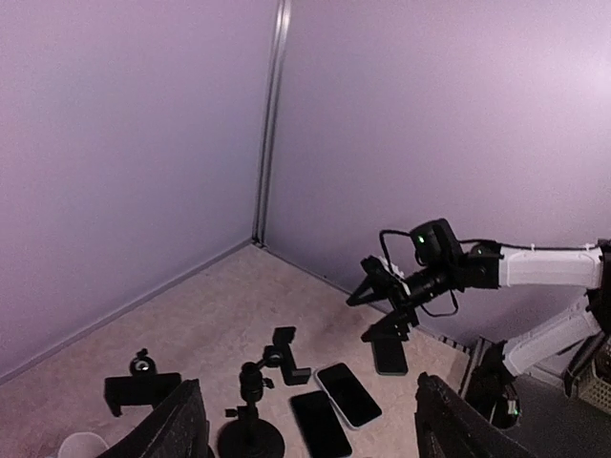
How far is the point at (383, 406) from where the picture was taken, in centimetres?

Somewhere near 59 centimetres.

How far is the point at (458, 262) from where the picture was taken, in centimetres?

Somewhere near 53 centimetres.

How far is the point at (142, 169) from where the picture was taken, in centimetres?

Somewhere near 64 centimetres.

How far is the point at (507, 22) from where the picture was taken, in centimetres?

Somewhere near 51 centimetres.

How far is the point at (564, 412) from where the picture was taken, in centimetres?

Somewhere near 55 centimetres.

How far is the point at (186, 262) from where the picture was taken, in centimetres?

Somewhere near 87 centimetres.

